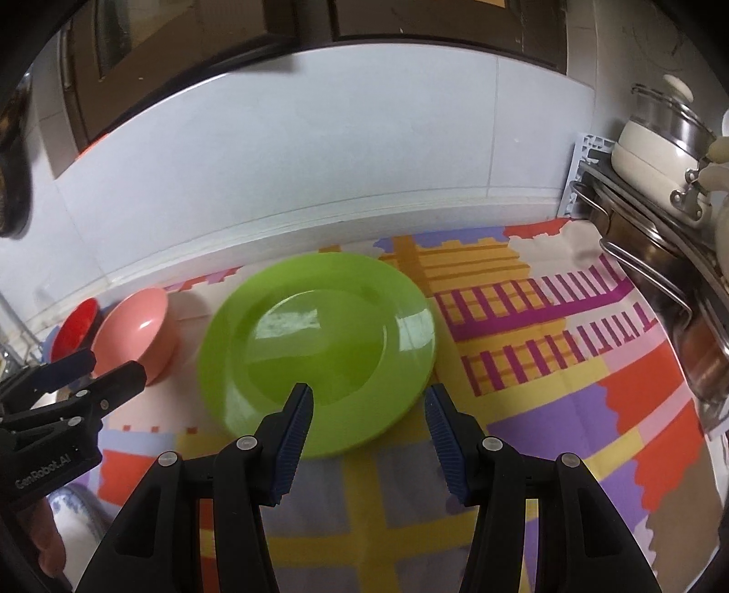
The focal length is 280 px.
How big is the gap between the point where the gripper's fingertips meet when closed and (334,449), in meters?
0.072

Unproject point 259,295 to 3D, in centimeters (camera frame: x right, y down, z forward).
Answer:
(-11.2, -1.9, 27.5)

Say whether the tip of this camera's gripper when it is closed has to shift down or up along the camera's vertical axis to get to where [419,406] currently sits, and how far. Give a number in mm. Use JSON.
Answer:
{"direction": "down", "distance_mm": 33}

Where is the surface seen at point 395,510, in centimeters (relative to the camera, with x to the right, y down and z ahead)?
(1.8, 13.0, 15.3)

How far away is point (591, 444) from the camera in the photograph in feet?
0.511

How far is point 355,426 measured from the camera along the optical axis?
18.3cm

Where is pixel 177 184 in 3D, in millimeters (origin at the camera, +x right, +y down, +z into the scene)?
(-215, -146, 238)

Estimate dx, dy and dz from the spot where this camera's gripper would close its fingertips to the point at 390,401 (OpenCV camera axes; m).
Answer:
(0.014, 0.025, 0.062)

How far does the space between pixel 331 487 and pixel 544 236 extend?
0.385m

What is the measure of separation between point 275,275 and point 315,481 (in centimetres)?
20.7

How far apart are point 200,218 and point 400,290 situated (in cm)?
25.0

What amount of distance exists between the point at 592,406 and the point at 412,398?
0.544ft

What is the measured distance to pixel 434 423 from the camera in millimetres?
100

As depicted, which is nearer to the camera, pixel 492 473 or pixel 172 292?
pixel 492 473

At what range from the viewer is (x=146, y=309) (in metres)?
0.253

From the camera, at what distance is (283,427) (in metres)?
0.084

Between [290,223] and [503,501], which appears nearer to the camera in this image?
[503,501]

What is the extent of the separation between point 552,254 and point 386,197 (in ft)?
0.748

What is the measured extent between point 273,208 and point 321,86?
0.148m

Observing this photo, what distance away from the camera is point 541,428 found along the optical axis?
0.176 meters

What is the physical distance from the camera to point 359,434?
17.7 centimetres

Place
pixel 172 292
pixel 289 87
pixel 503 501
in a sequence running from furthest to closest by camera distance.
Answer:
1. pixel 172 292
2. pixel 289 87
3. pixel 503 501

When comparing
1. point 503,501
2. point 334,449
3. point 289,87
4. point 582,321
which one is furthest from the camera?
point 582,321

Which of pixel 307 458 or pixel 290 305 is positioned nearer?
pixel 307 458

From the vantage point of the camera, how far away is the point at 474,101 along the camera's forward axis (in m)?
0.227

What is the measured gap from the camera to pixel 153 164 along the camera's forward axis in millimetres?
210

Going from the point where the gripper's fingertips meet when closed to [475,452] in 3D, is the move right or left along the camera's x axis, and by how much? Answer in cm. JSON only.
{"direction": "right", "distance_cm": 3.1}
